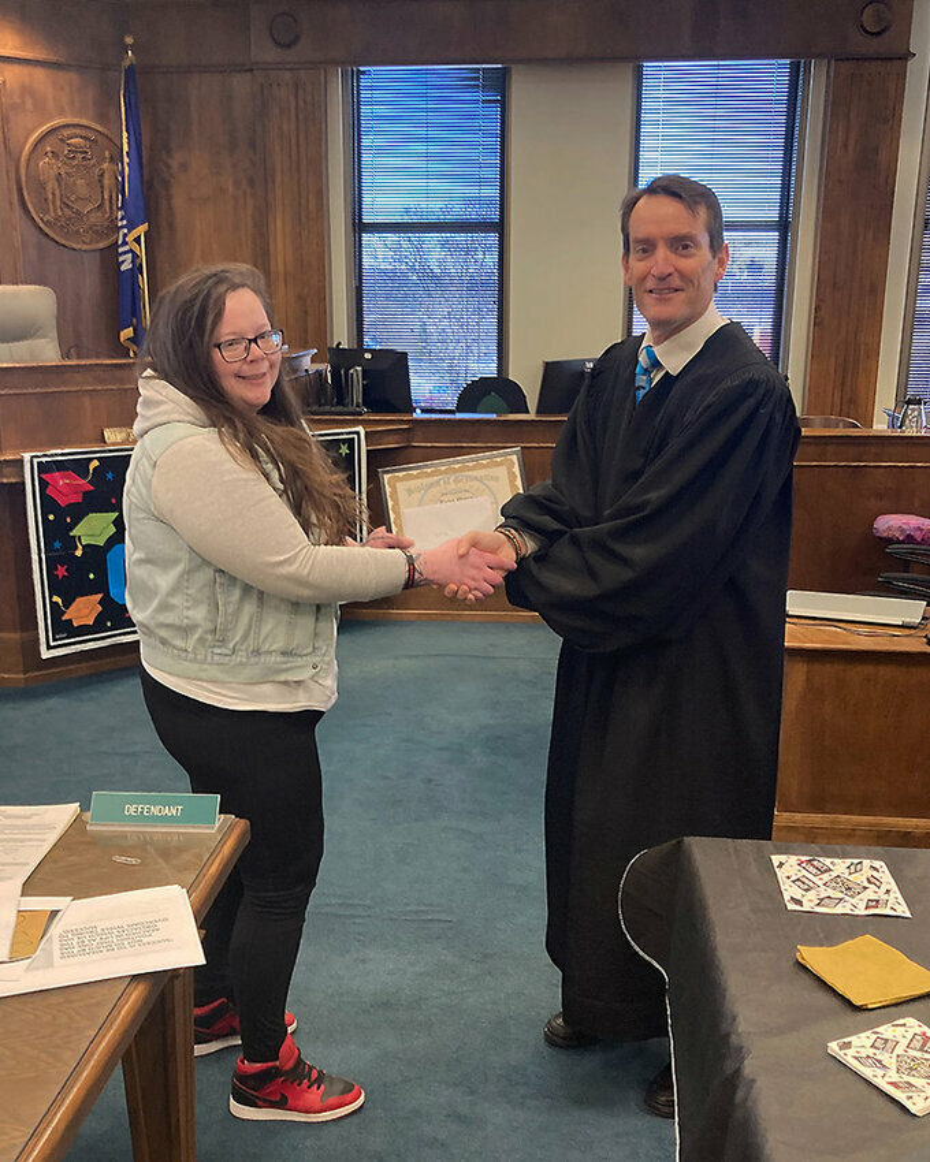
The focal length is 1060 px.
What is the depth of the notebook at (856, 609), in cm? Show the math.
Edge pixels: (785, 603), (923, 614)
True size ≈ 38.7 cm
Size in the image = sqrt((923 - 785)^2 + (614 - 603)^2) = 138 px
Depth = focal length * true size / size in the image = 1060 * 38.7 / 138 = 297.3 cm
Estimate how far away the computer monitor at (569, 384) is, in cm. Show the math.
Edge pixels: (536, 414), (596, 360)
True size ≈ 42.3 cm
Size in the image = sqrt((596 - 536)^2 + (414 - 360)^2) = 81 px
Depth = focal length * true size / size in the image = 1060 * 42.3 / 81 = 553.6 cm
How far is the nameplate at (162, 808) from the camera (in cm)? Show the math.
Edge pixels: (89, 810), (220, 811)
True size ≈ 17.6 cm
Size in the image = sqrt((220 - 89)^2 + (811 - 810)^2) = 131 px
Depth = focal length * true size / size in the image = 1060 * 17.6 / 131 = 142.4 cm
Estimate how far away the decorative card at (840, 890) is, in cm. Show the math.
Edge pixels: (770, 857), (910, 917)
True size ≈ 19.5 cm
Size in the image = sqrt((910 - 770)^2 + (917 - 857)^2) = 152 px
Depth = focal length * true size / size in the image = 1060 * 19.5 / 152 = 136.0 cm
